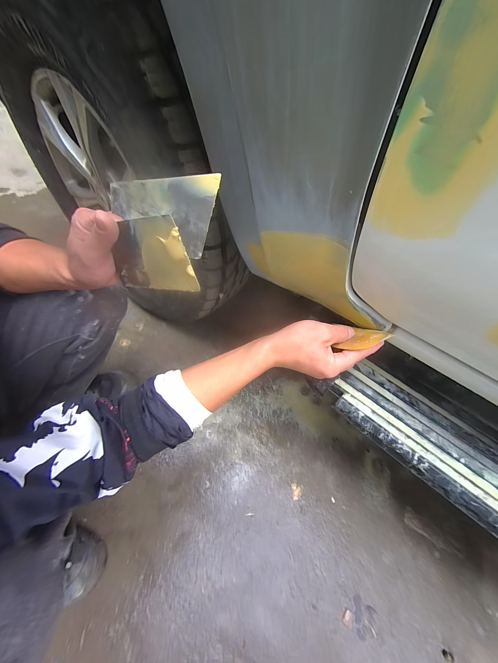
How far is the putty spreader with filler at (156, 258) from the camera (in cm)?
22.9
